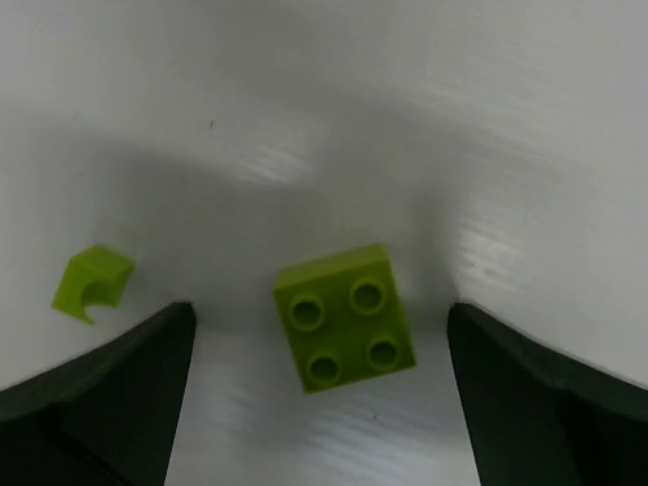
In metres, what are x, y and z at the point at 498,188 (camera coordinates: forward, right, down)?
(0.145, 0.050, -0.016)

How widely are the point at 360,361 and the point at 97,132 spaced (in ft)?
0.32

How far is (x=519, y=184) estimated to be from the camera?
14.5cm

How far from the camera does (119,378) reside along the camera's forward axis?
3.79 inches

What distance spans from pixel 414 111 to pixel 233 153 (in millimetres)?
52

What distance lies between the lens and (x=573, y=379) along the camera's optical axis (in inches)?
3.49

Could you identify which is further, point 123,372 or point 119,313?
point 119,313

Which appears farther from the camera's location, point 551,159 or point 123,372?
point 551,159

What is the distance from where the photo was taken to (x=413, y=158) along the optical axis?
5.66 inches

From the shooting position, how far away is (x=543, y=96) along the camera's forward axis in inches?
5.51

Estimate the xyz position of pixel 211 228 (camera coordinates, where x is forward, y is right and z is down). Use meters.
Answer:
(0.148, -0.033, -0.004)

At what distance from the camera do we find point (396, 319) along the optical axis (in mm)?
134

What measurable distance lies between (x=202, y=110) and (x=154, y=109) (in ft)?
0.04

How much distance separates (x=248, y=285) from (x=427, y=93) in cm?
7.5

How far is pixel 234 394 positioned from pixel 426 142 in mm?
95

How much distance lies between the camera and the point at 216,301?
0.15m

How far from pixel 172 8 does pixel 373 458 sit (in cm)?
14.6

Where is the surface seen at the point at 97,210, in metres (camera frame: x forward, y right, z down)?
(0.148, -0.066, -0.010)

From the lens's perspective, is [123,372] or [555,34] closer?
[123,372]

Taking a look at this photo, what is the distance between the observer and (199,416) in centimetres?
16.0

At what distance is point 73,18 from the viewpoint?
0.452 feet
